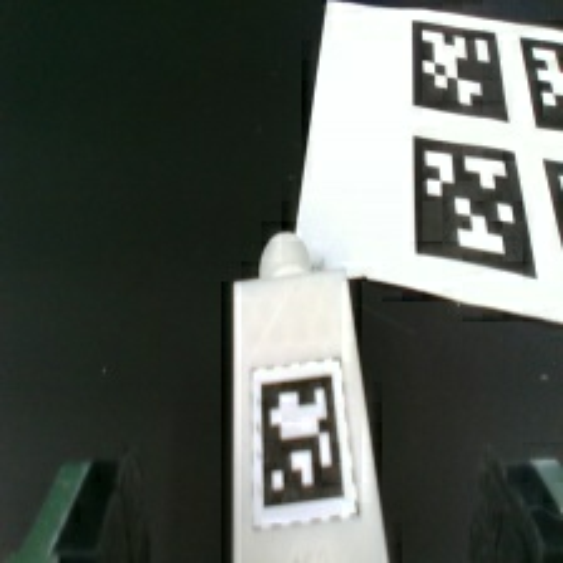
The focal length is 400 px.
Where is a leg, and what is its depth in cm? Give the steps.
Pixel: (297, 340)
Opposite edges: (232, 398), (365, 398)
Apparent span = 365 − 232 = 133 px
Real span ≈ 3.5 cm
Distance from the camera = focal length × real span / apparent span = 400 × 3.5 / 133 = 10.5 cm
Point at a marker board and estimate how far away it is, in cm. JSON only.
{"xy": [378, 152], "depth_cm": 19.6}
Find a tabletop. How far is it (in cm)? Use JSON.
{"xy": [126, 227], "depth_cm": 18.1}
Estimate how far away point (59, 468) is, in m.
0.138
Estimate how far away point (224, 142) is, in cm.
20.3
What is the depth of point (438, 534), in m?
0.126
